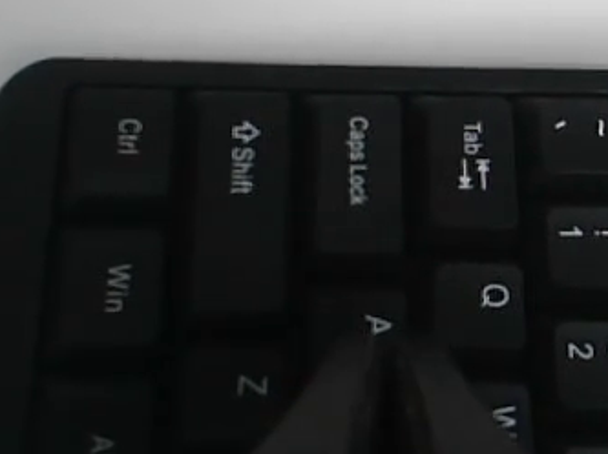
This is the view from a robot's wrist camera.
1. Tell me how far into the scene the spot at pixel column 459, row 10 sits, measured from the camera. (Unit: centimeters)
Close to 18.0 cm.
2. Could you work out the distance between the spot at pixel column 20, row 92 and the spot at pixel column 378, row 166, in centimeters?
Close to 6.2 cm.
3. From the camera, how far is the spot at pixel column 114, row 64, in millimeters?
I'd say 158 mm.
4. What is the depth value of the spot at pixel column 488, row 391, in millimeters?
138 mm from the camera.
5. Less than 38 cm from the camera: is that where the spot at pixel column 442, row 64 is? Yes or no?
yes
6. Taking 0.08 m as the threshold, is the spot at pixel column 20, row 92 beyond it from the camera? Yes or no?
yes
